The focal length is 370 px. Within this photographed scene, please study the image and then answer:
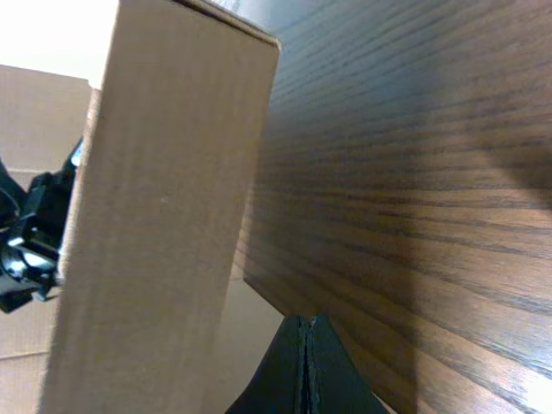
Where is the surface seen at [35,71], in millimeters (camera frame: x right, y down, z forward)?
(-513, -289, 831)

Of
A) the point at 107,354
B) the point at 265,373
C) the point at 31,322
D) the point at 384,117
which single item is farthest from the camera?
the point at 31,322

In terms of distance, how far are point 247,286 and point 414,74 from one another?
0.690ft

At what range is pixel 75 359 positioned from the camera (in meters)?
0.084

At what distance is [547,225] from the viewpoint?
4.23 inches

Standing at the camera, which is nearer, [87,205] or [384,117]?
[87,205]

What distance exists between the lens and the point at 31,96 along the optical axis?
829 millimetres

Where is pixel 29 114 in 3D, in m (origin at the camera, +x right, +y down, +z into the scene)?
(-0.522, -0.197, 0.827)

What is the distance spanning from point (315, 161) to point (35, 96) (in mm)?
837

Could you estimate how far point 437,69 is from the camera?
0.145 m

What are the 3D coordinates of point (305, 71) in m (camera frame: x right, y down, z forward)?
(0.019, -0.085, 0.234)

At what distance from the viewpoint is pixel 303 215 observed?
0.234 metres

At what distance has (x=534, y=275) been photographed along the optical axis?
0.363 feet

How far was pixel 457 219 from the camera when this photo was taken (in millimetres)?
136

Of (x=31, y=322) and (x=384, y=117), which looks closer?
(x=384, y=117)

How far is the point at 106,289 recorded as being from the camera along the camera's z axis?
0.085 meters

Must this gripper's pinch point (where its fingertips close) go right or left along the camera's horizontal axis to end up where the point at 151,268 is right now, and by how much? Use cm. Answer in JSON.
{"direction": "left", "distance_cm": 3.6}

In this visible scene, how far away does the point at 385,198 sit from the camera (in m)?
0.170

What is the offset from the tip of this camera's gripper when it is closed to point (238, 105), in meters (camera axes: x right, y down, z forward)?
(-0.016, -0.060, 0.001)

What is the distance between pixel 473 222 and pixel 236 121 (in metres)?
0.092

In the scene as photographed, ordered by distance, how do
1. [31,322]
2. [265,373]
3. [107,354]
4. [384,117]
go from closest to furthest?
[265,373]
[107,354]
[384,117]
[31,322]

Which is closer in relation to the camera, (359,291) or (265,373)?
(265,373)

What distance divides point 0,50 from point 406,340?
0.933 metres

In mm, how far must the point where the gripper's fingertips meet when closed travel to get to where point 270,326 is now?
167

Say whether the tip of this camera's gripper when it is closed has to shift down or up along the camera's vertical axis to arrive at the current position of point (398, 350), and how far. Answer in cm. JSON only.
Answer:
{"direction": "down", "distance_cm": 2.9}

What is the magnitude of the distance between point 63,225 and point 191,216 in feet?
0.844
